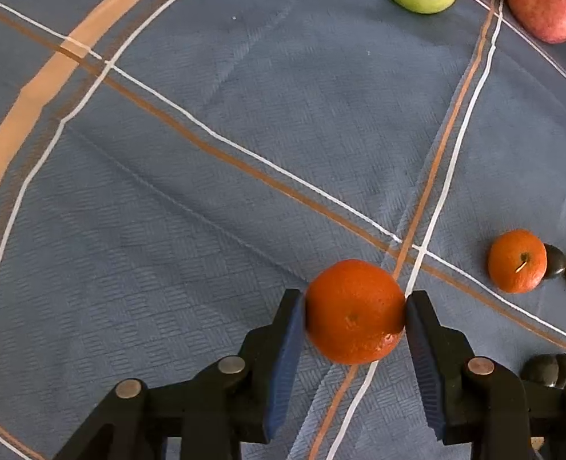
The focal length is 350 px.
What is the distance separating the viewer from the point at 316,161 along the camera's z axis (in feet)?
0.564

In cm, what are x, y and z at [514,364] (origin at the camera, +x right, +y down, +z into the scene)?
(13.7, 8.7, 17.1)

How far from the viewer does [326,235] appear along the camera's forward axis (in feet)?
0.549

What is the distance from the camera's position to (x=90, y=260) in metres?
0.149

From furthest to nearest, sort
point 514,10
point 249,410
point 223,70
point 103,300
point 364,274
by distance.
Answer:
point 514,10 > point 223,70 > point 103,300 > point 364,274 > point 249,410

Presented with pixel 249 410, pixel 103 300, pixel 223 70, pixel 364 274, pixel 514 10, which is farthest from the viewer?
pixel 514 10

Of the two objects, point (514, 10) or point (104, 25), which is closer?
point (104, 25)

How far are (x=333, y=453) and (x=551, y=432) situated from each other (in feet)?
0.401

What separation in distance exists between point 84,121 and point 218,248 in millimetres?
98

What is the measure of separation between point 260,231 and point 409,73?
130mm

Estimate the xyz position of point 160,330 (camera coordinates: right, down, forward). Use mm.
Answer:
(-57, 45, 150)

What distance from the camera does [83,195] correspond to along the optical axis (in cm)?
15.2

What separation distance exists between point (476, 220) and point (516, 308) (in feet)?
0.205

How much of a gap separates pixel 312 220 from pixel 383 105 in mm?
78

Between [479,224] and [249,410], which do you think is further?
[479,224]

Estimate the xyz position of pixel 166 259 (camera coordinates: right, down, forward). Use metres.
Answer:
(-0.054, 0.014, 0.155)

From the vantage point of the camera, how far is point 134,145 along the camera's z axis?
6.28 inches

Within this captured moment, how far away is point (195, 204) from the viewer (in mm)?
160

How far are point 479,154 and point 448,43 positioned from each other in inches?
3.29

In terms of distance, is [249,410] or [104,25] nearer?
[249,410]

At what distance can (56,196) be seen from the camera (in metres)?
0.150

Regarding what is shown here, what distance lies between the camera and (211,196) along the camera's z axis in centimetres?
16.2

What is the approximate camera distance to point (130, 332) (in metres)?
0.148
